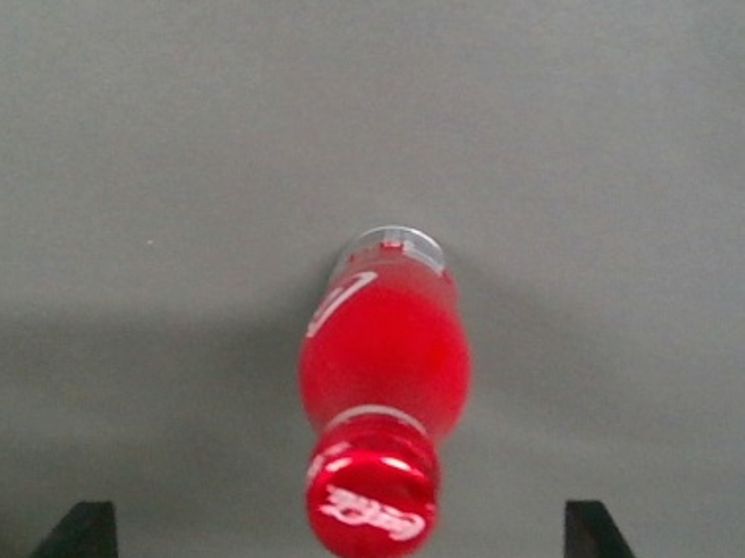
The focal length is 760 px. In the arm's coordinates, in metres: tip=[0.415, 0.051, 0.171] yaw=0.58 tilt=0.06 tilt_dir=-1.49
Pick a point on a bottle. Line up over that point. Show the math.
Bottle: pixel (385, 357)
Going straight down, the gripper lands at: (332, 515)
Gap right in the picture ≈ 0.010 m
Gap up in the picture ≈ 0.019 m
Picture right, in the arm's axes = (cos(yaw), sin(yaw)) = (cos(0.58), sin(0.58)) = (0.836, 0.548)
Picture up, in the arm's axes = (-sin(yaw), cos(yaw)) = (-0.548, 0.836)
Move = gap right × picture right + gap up × picture up = 0.010 × (0.836, 0.548) + 0.019 × (-0.548, 0.836) = (-0.002, 0.021) m
Goal = tip + move = (0.415, 0.051) + (-0.002, 0.021) = (0.413, 0.072) m
Length of the move = √((-0.002)² + 0.021²) = 0.021 m
Already lined up (within 0.02 m)? 0.021 ≥ 0.02, so no
